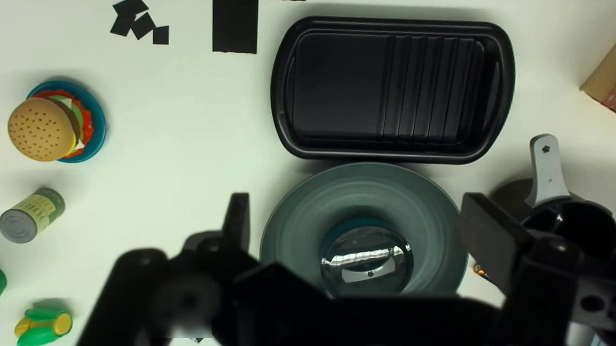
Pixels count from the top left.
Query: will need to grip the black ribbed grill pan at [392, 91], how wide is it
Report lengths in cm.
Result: 15.4
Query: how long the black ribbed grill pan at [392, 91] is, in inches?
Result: 10.1
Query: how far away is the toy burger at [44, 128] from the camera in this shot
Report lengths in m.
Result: 0.407
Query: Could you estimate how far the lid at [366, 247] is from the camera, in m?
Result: 0.465
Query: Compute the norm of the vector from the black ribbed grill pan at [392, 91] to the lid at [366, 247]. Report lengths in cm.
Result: 18.6
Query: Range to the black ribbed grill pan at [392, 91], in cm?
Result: 44.3
